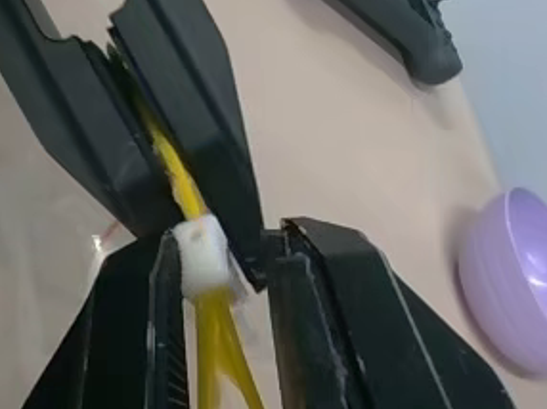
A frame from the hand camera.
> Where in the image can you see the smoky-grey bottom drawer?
not in the image
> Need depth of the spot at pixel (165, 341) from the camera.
7.2cm
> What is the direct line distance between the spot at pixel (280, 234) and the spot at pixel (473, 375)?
3.5cm
